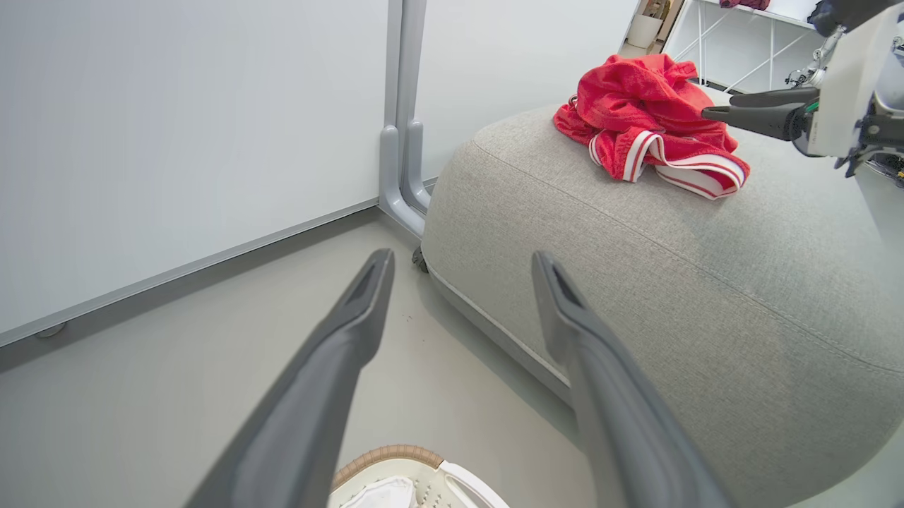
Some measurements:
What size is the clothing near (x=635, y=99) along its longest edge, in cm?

About 20.3 centimetres.

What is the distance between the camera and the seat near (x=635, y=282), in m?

About 0.347 metres.

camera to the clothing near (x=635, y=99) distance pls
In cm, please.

About 36.9 centimetres.

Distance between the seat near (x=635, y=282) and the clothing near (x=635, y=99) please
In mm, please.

About 197 millimetres.

